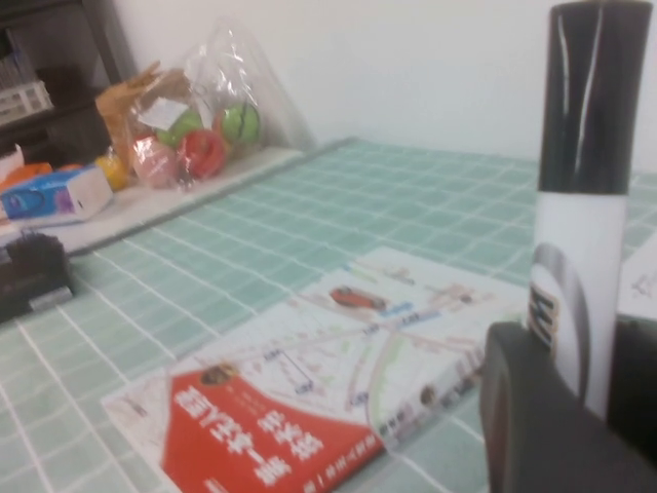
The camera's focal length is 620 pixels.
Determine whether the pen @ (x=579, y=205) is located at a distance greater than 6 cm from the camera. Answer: Yep.
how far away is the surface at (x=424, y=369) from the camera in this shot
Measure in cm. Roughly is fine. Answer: 37 cm.
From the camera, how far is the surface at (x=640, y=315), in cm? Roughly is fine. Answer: 42 cm.
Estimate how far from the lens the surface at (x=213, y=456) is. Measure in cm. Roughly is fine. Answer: 34 cm.
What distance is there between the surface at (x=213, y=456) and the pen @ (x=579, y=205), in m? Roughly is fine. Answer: 0.29 m.
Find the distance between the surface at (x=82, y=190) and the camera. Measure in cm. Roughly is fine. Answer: 90 cm.
